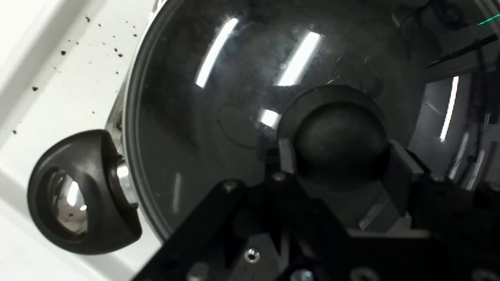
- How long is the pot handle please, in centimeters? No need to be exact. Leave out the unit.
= 8
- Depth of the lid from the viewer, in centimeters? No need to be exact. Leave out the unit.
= 22
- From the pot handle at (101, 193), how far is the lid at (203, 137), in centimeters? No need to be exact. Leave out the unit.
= 7
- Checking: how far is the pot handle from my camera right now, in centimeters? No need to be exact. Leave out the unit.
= 21
